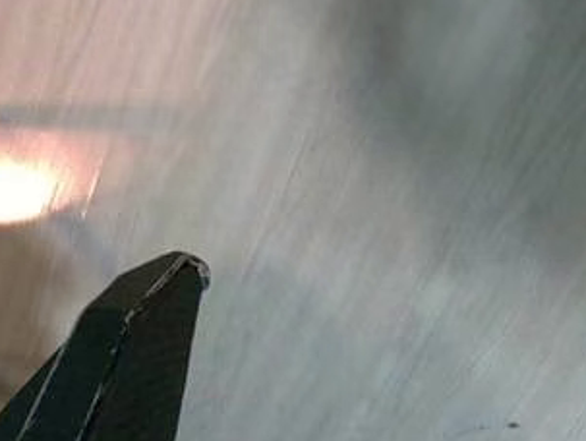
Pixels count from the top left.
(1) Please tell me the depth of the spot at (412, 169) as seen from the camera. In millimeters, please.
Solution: Its depth is about 675mm.
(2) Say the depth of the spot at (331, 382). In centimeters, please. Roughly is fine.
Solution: Around 77cm.
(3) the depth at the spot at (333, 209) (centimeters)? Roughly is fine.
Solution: Looks like 72cm.
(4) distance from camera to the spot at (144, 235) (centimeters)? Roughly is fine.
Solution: 81cm, roughly.
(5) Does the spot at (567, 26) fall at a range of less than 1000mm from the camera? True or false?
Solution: True
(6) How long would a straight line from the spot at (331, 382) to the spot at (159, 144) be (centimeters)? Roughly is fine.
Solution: About 28cm.
